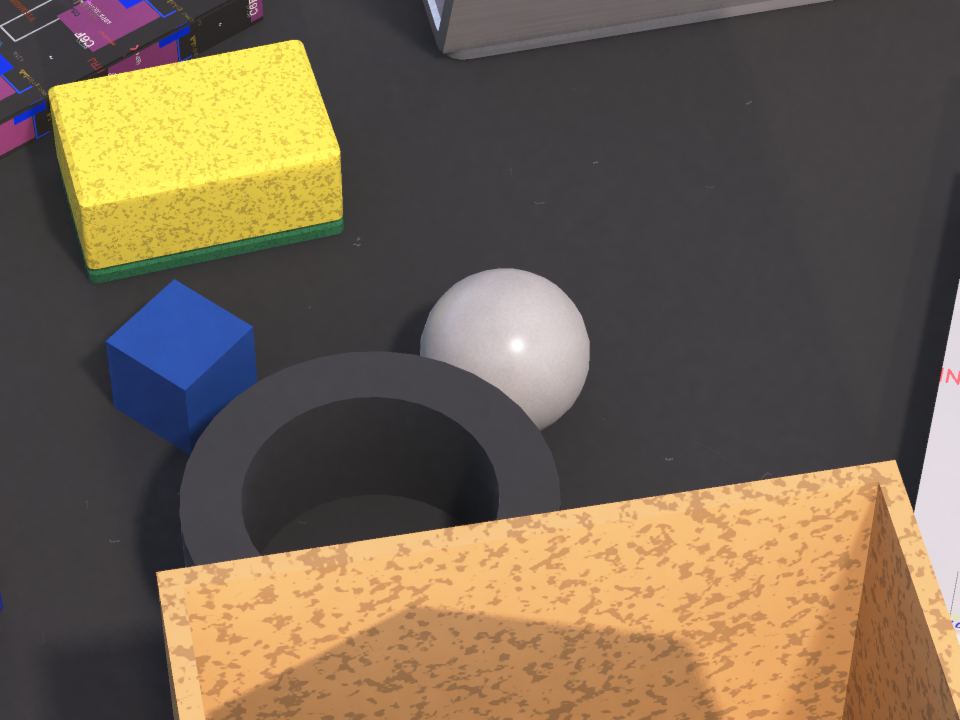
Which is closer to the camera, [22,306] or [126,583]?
[126,583]

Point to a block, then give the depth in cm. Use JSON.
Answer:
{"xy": [180, 364], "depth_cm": 102.5}

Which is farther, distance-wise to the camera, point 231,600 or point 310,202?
point 310,202

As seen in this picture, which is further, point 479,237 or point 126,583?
point 479,237

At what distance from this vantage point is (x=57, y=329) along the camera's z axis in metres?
1.077

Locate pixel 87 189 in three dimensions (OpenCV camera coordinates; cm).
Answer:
(-12.6, -5.5, 106.2)

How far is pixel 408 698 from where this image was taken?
3.020ft

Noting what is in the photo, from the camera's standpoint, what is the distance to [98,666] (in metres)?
0.991

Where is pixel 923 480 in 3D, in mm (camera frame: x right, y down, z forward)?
(135, 37, 1006)

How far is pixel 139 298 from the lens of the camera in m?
1.085

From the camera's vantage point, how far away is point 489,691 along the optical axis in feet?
3.036

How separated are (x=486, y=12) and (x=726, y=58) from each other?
0.092 meters

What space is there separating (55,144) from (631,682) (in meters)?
0.303

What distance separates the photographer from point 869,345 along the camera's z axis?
1.073 meters

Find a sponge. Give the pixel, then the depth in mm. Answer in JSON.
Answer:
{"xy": [197, 160], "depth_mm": 1070}

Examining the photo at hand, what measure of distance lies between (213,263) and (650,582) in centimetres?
25.4

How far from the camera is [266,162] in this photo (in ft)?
3.510

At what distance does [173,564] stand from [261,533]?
0.029 meters

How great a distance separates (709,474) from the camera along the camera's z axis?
1.039m
